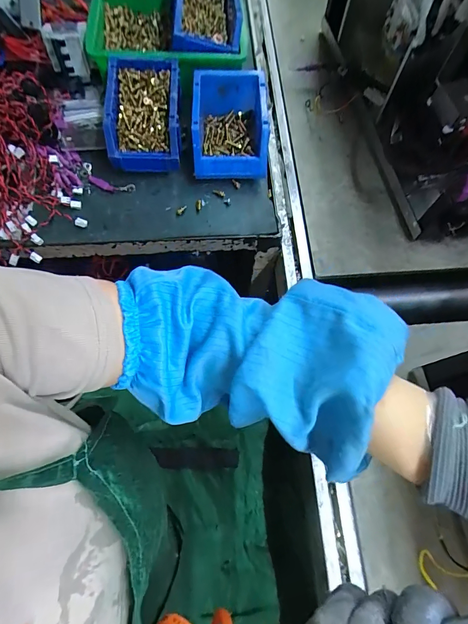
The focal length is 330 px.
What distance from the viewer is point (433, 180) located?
0.541m

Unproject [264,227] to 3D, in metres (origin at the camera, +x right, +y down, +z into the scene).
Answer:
(0.045, -0.124, 0.482)

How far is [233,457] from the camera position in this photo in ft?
1.659

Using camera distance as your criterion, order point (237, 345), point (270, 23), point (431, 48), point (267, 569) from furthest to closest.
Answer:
point (270, 23), point (267, 569), point (431, 48), point (237, 345)

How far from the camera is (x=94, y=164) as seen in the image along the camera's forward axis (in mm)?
510

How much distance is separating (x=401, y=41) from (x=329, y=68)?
13.6 centimetres

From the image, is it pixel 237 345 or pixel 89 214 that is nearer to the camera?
pixel 237 345

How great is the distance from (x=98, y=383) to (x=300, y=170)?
48.5 centimetres

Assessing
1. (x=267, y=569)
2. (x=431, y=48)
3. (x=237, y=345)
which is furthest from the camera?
(x=267, y=569)

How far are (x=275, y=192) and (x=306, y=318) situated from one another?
1.218 feet

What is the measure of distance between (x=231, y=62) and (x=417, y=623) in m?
0.658

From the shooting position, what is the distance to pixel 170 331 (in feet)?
0.767

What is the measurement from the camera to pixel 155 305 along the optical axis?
0.223m

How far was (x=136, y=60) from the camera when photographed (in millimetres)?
487

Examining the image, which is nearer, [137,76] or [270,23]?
[137,76]

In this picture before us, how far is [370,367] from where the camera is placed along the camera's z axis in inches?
6.96

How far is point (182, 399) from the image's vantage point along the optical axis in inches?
10.08

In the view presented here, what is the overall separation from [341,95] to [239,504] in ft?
2.371

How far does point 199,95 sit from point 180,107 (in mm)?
36

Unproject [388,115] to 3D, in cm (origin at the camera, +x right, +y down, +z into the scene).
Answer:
(24.1, -30.5, 50.8)

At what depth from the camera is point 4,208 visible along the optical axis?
17.62 inches

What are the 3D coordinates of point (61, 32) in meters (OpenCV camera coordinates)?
(-0.258, -0.418, 0.488)
